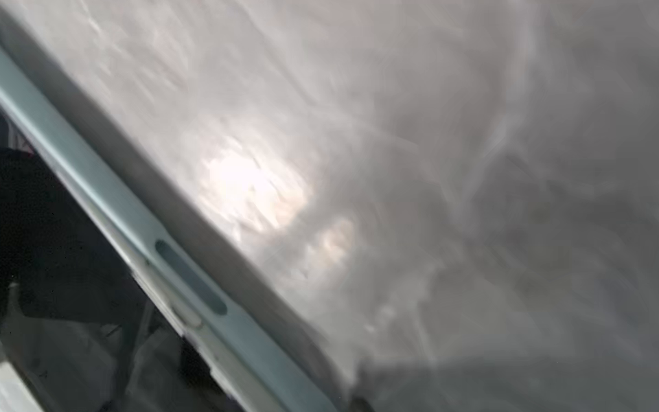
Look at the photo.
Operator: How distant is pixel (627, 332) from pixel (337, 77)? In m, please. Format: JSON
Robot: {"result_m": 0.059}
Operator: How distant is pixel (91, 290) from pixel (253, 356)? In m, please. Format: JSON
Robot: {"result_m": 0.051}
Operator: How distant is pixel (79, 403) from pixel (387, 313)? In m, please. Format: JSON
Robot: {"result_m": 0.092}
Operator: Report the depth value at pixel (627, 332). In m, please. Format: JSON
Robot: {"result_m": 0.086}
